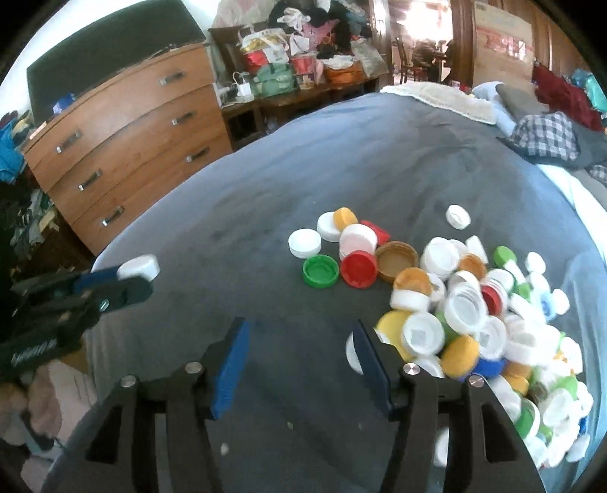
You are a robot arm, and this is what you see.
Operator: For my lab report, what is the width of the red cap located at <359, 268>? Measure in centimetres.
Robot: 3.0 centimetres
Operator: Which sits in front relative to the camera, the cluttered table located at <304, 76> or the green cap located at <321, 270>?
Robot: The green cap
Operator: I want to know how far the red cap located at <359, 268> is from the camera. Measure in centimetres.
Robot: 17.9 centimetres
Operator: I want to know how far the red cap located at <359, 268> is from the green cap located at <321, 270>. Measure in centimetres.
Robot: 3.2 centimetres
